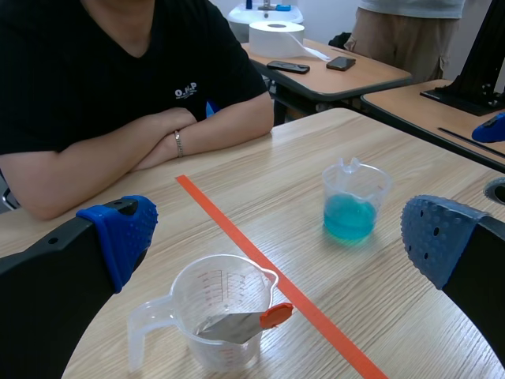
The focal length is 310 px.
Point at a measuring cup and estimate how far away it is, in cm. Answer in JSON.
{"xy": [357, 187], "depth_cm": 48.6}
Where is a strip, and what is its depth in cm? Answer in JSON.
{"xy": [323, 324], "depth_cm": 35.4}
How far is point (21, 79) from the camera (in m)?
0.434
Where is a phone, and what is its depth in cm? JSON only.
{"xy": [276, 65], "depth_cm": 115.2}
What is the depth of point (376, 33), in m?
1.308
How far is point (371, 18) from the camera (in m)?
1.304
